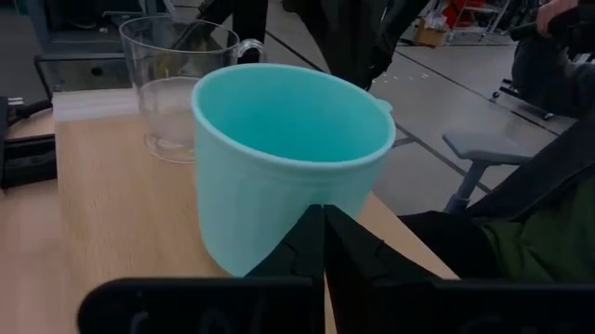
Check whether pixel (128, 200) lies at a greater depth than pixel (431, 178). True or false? false
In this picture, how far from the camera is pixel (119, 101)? approximately 0.284 m
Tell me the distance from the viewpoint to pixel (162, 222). approximately 0.186 m
